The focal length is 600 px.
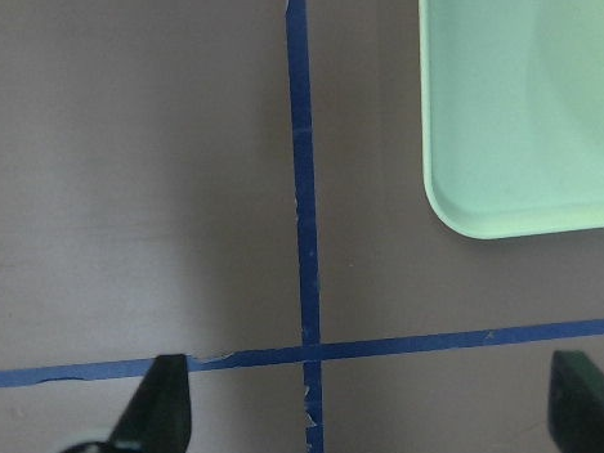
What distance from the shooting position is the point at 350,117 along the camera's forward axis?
29.3 cm

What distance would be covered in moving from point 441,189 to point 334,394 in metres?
0.129

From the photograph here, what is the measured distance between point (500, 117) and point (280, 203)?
0.388ft

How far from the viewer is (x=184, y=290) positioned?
12.31 inches

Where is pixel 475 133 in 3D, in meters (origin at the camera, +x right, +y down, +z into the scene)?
(0.087, -0.047, 0.299)

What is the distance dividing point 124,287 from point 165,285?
0.068 ft

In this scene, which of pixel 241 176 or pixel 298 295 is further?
pixel 298 295

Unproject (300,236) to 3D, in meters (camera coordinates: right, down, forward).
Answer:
(-0.001, 0.005, 0.309)

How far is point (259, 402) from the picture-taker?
335 millimetres

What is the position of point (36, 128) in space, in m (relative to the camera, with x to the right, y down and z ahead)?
(-0.123, -0.046, 0.285)

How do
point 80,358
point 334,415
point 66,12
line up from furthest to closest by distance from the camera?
point 334,415 > point 80,358 > point 66,12

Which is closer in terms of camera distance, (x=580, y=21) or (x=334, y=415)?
(x=580, y=21)

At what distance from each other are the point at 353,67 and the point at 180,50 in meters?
0.081

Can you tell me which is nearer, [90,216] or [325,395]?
[90,216]

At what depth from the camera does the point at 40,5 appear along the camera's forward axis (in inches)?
10.62

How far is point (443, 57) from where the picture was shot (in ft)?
0.941

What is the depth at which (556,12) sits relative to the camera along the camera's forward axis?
0.284 meters

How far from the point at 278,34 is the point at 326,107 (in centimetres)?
4.1

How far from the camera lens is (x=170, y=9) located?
0.898 feet

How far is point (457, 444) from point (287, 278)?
0.147 metres

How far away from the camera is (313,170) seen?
300mm

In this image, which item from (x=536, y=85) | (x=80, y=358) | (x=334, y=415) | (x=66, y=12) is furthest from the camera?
(x=334, y=415)

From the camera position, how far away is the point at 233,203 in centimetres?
30.2
